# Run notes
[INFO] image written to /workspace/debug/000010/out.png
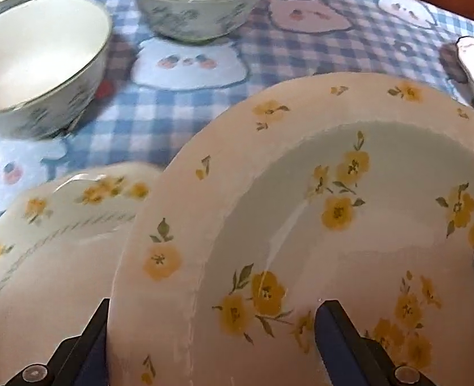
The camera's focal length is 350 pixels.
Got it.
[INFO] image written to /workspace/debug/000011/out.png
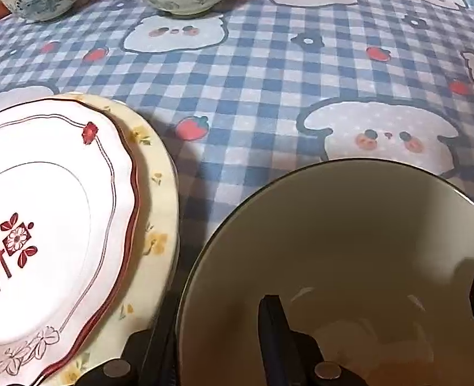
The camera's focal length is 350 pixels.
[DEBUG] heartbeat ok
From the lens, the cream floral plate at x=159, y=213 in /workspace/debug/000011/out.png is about 0.149m away.
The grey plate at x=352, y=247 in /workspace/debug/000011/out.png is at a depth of 0.133m.
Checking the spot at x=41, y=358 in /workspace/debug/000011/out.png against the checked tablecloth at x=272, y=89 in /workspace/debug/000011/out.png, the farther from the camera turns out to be the checked tablecloth at x=272, y=89 in /workspace/debug/000011/out.png.
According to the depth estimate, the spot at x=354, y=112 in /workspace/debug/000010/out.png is 0.129m from the camera.
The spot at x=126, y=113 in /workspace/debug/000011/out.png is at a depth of 0.188m.
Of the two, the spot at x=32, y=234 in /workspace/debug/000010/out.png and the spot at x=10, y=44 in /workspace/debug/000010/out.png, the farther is the spot at x=10, y=44 in /workspace/debug/000010/out.png.
